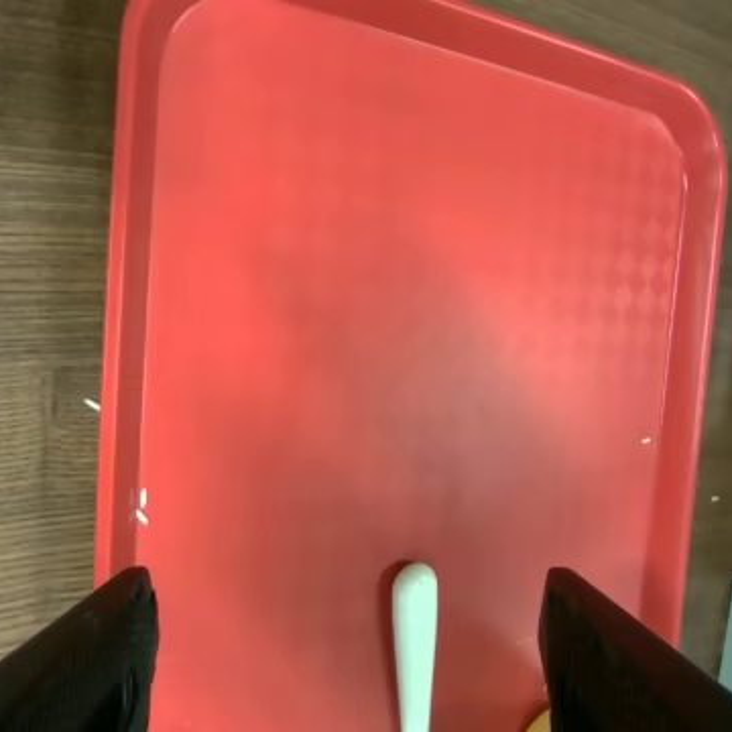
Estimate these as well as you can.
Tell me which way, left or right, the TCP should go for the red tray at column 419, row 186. right
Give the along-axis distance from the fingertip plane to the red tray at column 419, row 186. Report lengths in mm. 208 mm
